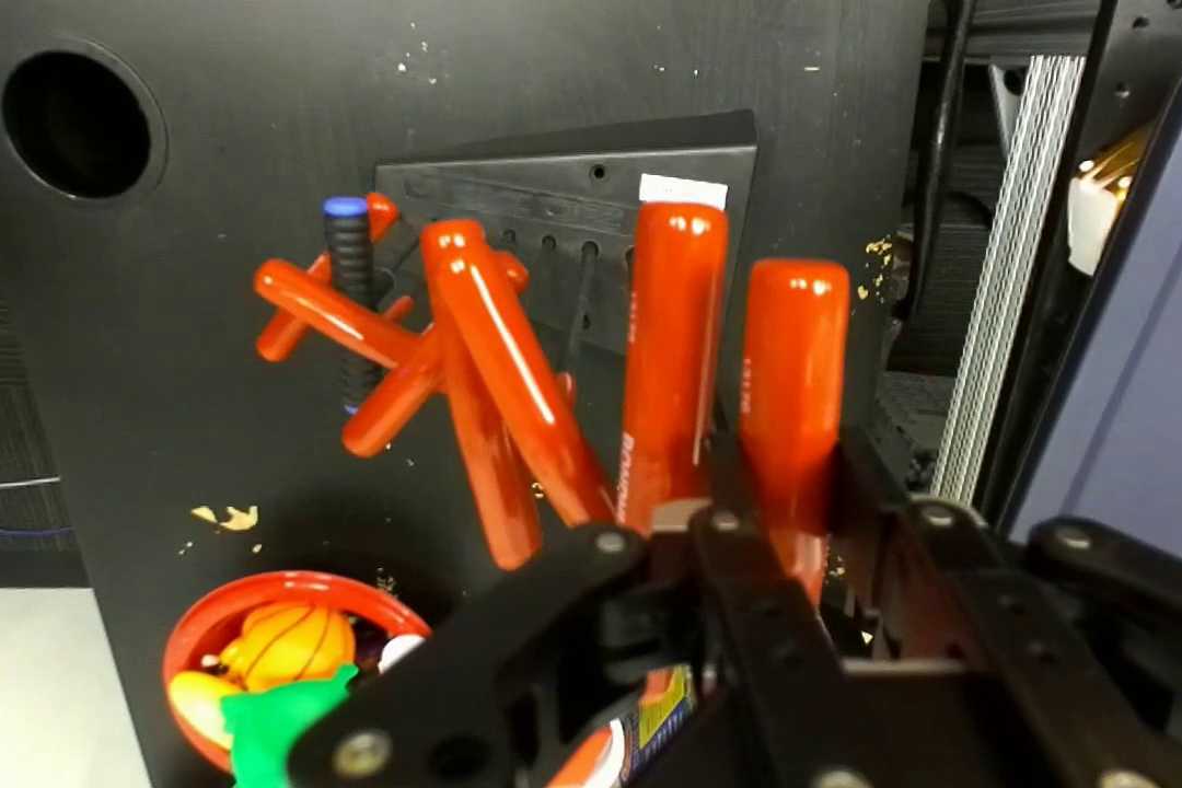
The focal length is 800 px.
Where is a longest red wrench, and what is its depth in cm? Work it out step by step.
Location: (795, 360)
Endpoints: (739, 426), (838, 434)
Size in pixels = √((838 - 739)² + (434 - 426)²) = 99 px
Real size ≈ 2.0 cm
Distance = focal length × real size / size in pixels = 800 × 2.0 / 99 = 16.2 cm
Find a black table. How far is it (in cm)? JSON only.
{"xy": [203, 97], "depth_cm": 40.9}
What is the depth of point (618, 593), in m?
0.114
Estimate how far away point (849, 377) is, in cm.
48.0
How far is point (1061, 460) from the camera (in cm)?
36.1
